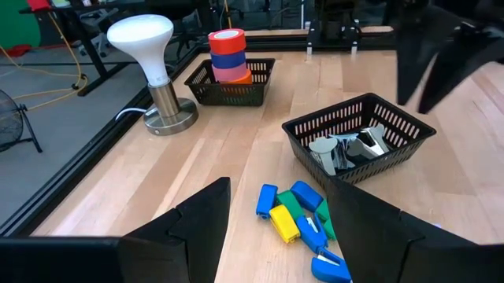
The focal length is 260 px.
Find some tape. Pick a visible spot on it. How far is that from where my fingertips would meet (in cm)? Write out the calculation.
Where the fingertips would meet: at (277, 189), depth: about 11.0 cm
Tape: at (226, 39), depth: about 42.7 cm
Ahead = object depth - fingertip depth = 42.7 - 11.0 = 31.7 cm
Right of the fingertips: about -5.7 cm
Down from the fingertips: about -19.6 cm
Total distance = sqrt(ahead^2 + right^2 + down^2) = sqrt(31.7^2 + (-5.7)^2 + (-19.6)^2) = 37.7 cm
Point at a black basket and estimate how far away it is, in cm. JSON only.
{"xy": [214, 93], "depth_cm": 48.4}
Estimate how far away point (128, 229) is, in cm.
31.4
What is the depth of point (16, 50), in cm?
412.7
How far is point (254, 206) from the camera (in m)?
0.32
